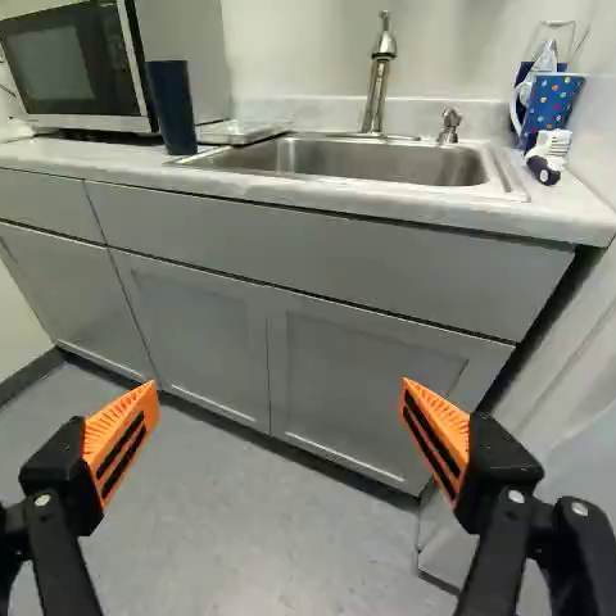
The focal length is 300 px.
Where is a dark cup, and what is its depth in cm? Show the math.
Location: (166, 73)
Opposite edges: (154, 109), (191, 104)
Size in pixels = √((191 - 154)² + (109 - 104)²) = 37 px
Actual size ≈ 7.4 cm
Depth = focal length · actual size / size in pixels = 300 · 7.4 / 37 = 60.0 cm
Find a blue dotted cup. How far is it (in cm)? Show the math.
Location: (556, 90)
Opposite edges: (530, 97), (566, 122)
Size in pixels = √((566 - 530)² + (122 - 97)²) = 44 px
Actual size ≈ 8.4 cm
Depth = focal length · actual size / size in pixels = 300 · 8.4 / 44 = 57.3 cm
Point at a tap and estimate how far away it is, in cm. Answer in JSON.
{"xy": [385, 51], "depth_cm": 54.9}
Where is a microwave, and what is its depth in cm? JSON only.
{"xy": [77, 54], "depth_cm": 67.0}
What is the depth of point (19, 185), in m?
0.73
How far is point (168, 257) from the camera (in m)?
0.65
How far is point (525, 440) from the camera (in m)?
0.41
